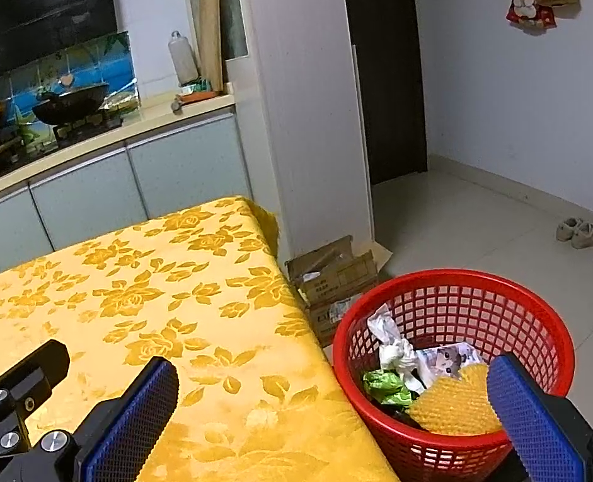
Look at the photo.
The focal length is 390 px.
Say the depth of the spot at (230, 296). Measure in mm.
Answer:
400 millimetres
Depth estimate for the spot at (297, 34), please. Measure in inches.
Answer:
39.0 inches
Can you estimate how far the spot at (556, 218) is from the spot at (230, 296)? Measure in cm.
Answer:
189.0 centimetres
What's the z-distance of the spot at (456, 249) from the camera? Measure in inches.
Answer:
63.2 inches
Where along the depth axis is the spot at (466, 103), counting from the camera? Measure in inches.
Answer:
80.9 inches
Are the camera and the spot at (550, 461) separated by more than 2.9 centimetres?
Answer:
yes
